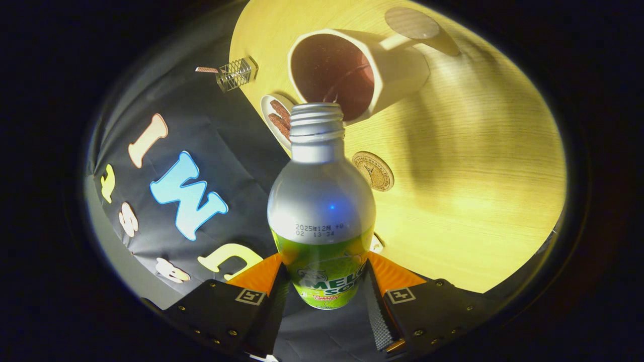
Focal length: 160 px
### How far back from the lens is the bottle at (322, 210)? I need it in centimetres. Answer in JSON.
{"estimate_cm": 8}

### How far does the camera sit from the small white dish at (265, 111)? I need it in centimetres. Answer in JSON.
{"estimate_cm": 44}

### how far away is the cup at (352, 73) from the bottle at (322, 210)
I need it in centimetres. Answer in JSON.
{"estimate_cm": 17}

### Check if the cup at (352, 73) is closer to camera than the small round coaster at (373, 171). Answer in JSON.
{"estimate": true}

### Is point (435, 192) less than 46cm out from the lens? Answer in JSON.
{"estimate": true}

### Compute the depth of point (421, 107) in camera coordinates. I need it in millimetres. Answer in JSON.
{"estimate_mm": 157}

